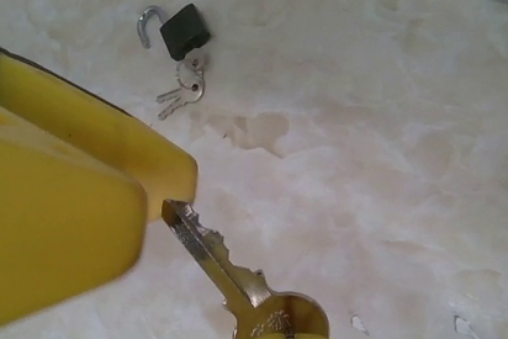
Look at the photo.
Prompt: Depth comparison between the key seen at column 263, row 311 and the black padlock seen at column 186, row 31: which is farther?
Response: The black padlock

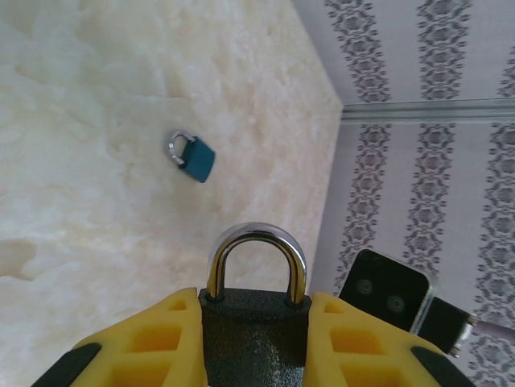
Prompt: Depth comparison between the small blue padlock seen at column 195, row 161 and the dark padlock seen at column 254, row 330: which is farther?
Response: The small blue padlock

